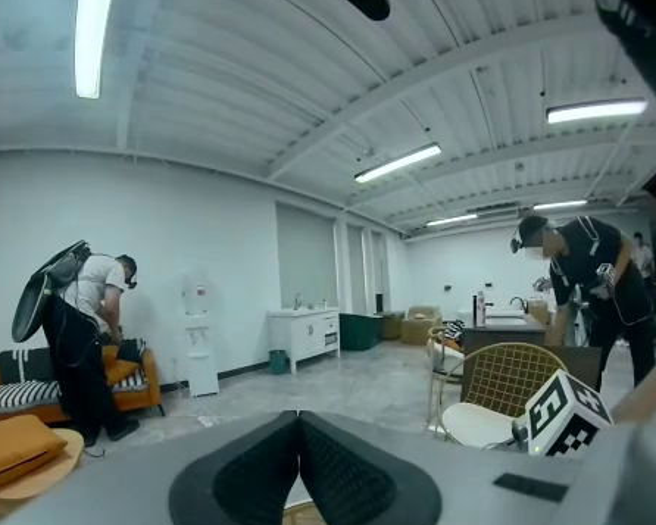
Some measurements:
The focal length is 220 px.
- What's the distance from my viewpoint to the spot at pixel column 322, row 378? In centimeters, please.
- roughly 241.8 cm
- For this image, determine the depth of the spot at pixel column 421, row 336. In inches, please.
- roughly 151.6 in
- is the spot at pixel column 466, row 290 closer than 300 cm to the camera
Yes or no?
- no
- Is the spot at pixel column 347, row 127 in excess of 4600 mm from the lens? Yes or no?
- no
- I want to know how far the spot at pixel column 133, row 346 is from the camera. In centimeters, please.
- roughly 164.3 cm
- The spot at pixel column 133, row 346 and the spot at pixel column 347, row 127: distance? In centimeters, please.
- roughly 316.8 cm
